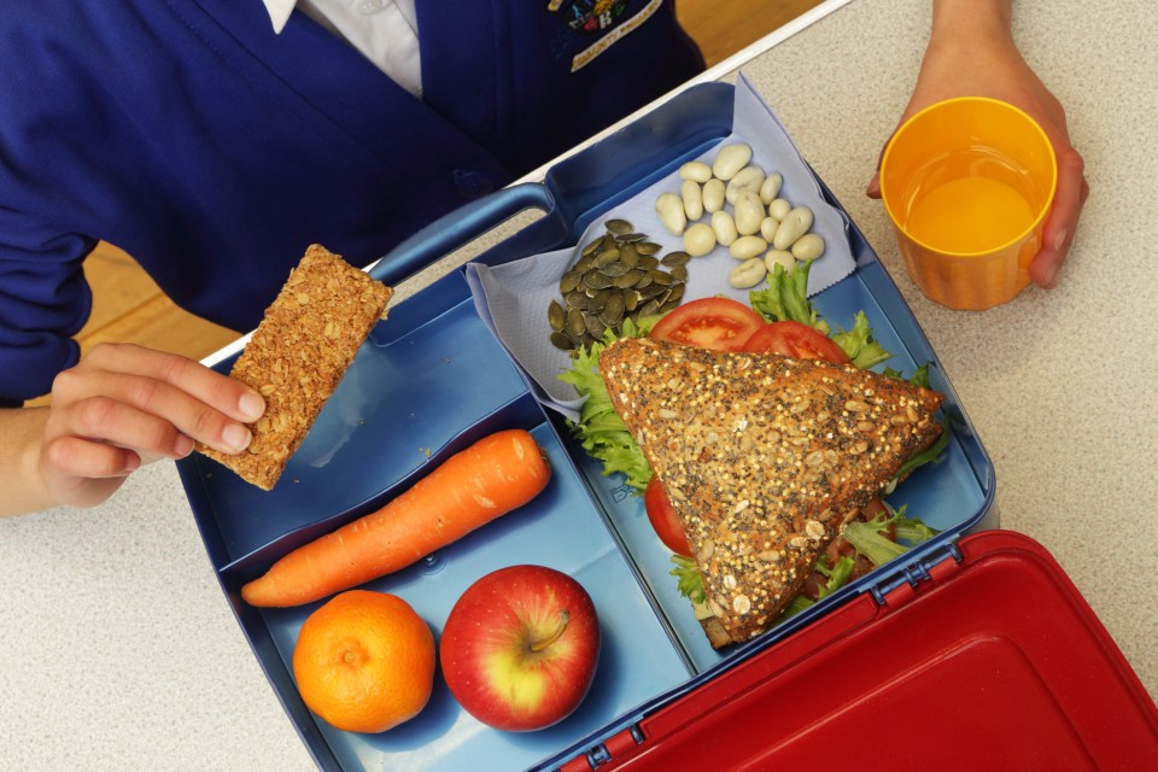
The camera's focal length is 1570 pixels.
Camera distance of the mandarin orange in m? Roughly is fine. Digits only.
0.67

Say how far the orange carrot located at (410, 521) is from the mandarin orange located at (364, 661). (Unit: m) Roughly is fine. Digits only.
0.08

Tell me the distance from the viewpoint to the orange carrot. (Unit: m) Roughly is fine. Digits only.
0.73

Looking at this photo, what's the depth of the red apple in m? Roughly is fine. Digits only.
0.68

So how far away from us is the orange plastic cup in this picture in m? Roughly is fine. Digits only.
0.69

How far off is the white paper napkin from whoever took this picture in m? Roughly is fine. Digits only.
0.75

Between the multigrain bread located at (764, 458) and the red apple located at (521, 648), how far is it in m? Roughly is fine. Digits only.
0.13

